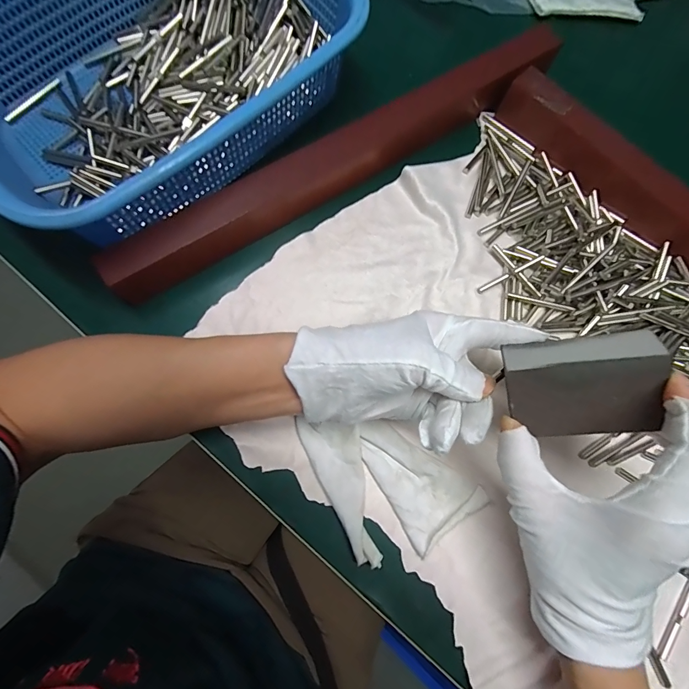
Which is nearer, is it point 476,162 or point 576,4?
point 476,162

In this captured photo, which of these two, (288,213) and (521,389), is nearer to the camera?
(521,389)

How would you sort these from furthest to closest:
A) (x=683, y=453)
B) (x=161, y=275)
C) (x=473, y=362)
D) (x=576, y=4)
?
(x=576, y=4) → (x=161, y=275) → (x=473, y=362) → (x=683, y=453)

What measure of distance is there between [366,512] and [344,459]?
37mm

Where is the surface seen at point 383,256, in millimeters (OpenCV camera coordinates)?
(31, -71, 290)

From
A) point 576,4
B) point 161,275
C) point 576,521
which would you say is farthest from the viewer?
point 576,4

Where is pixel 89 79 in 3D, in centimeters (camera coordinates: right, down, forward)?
(-21.5, -22.4, 30.6)

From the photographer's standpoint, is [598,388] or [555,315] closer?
[598,388]

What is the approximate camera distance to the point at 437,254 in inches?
11.48

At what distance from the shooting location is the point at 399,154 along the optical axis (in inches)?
12.14

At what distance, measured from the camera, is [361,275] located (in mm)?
284

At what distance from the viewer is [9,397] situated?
0.204 meters

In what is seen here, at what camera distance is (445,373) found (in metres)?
0.188

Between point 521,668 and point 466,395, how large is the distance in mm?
182

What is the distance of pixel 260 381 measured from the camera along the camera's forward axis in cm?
20.7

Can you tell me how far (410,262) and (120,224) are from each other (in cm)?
20.7

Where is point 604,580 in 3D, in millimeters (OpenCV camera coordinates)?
(119, 108, 165)

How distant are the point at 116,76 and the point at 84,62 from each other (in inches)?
1.27

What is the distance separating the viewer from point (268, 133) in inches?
10.83

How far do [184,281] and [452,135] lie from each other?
0.867 feet

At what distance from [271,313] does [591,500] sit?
22.2cm

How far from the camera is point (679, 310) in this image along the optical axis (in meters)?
0.274

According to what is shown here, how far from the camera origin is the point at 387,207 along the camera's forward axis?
30.0cm
